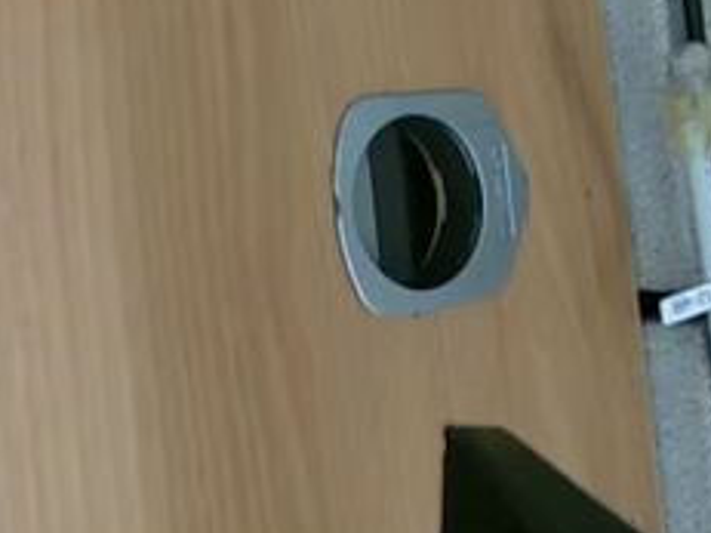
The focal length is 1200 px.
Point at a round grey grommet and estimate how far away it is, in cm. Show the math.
Location: (432, 192)
Edges: (423, 93), (439, 308)
Apparent size = √((439 − 423)² + (308 − 93)²) = 216 px
Actual size ≈ 6.8 cm
Distance from the camera = focal length × actual size ÷ apparent size = 1200 × 6.8 ÷ 216 = 37.8 cm
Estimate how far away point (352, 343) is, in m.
0.360
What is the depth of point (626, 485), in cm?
42.5
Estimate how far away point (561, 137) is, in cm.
42.0
